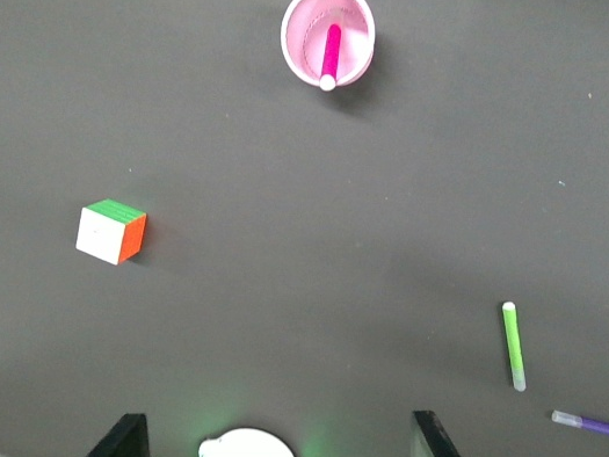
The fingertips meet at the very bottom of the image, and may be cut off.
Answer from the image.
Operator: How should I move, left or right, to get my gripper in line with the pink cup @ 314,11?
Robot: right
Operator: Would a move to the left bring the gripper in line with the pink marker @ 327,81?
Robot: no
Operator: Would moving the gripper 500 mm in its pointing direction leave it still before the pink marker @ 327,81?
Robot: no
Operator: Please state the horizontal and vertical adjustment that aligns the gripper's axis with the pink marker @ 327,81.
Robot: 2.7 cm to the right; 21.9 cm up
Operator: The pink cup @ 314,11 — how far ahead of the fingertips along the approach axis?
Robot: 32.5 cm
